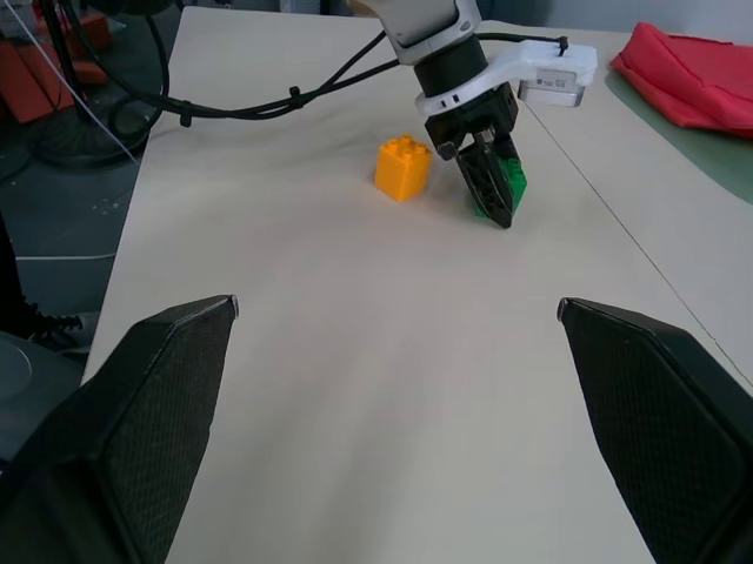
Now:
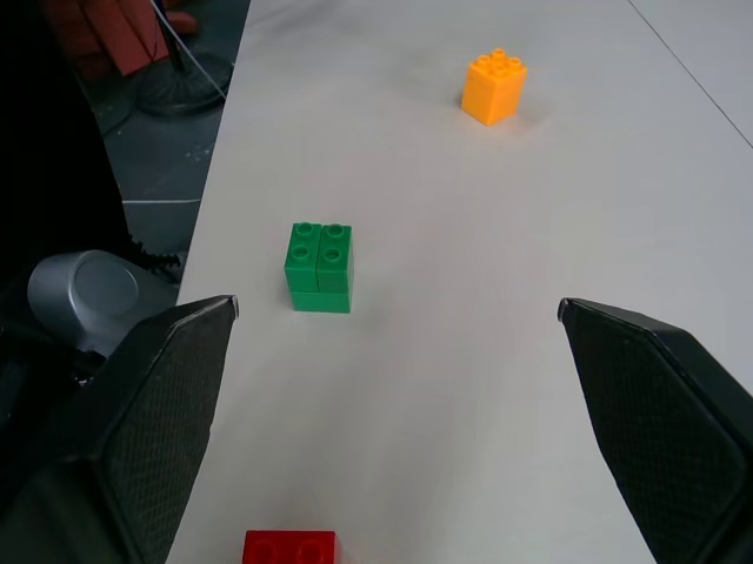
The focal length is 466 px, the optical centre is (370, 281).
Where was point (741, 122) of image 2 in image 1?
[612, 202]
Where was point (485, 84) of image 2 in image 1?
[395, 165]
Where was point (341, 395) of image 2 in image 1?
[262, 485]
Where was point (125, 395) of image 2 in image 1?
on the gripper
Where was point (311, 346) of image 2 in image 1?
[229, 433]
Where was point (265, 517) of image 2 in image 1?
out of view
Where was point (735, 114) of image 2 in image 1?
[607, 195]
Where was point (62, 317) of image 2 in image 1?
out of view
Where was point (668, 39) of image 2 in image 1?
[550, 126]
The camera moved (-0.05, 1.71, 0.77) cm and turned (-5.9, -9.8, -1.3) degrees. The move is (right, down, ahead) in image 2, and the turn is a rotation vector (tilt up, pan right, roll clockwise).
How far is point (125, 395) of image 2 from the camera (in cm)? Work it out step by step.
In image 1: it moves with the camera, so can't triangulate
Depth ≈ 5.9 cm
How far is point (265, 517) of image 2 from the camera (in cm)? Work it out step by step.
In image 1: out of view, so can't triangulate
Depth ≈ 18.6 cm
